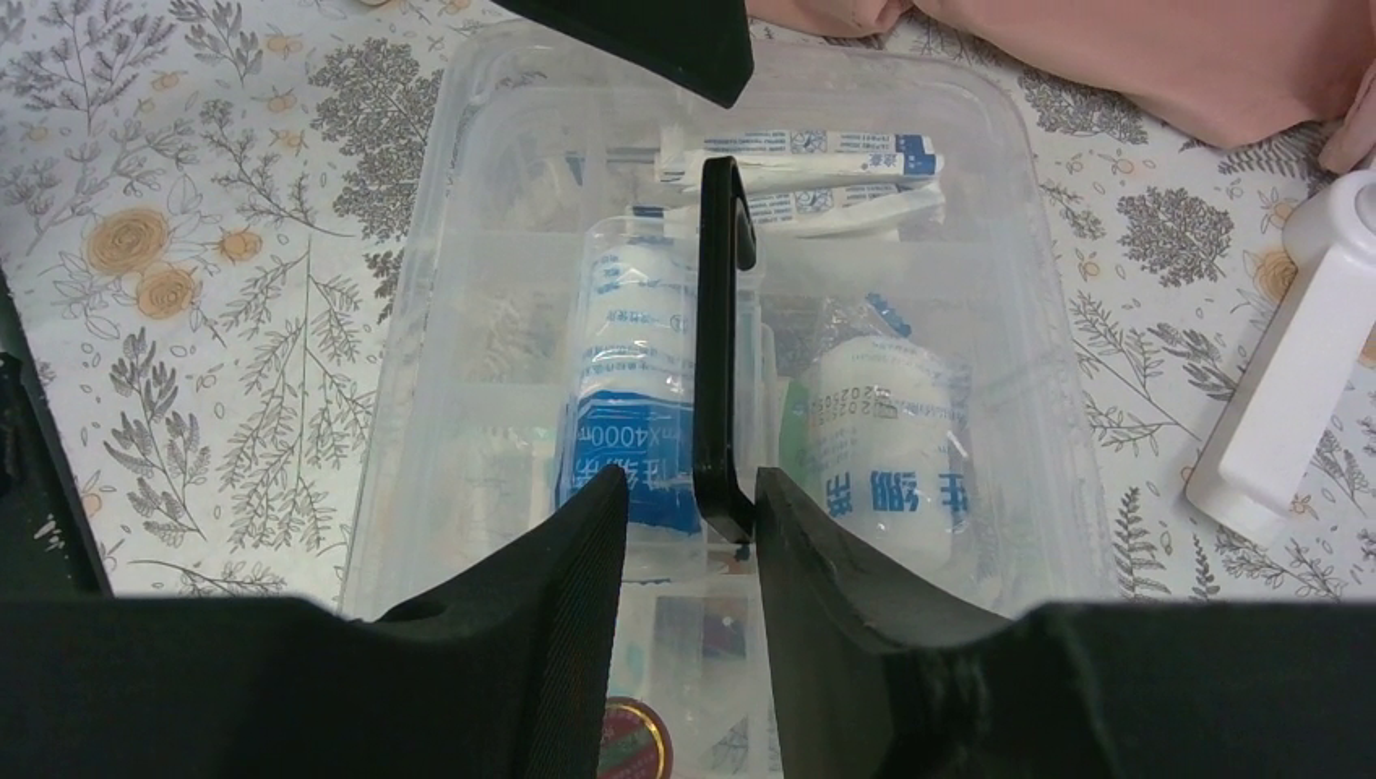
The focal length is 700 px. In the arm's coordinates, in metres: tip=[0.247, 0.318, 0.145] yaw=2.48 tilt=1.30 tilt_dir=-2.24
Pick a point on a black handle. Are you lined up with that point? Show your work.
Black handle: pixel (724, 231)
Where the gripper would land if lowered straight down: (690, 483)
Error right in the picture ~ 0.007 m
Error up in the picture ~ 0.043 m
Picture right, in the arm's axes = (cos(yaw), sin(yaw)) = (cos(2.48), sin(2.48)) = (-0.789, 0.614)
Picture up, in the arm's axes = (-sin(yaw), cos(yaw)) = (-0.614, -0.789)
Move = error right * picture right + error up * picture up = 0.007 * (-0.789, 0.614) + 0.043 * (-0.614, -0.789) = (-0.032, -0.030) m
Goal = tip + move = (0.247, 0.318) + (-0.032, -0.030) = (0.215, 0.288) m
Distance to move = sqrt((-0.032)**2 + (-0.030)**2) = 0.044 m
Lined up (within 0.02 m)? 0.044 >= 0.02, so no
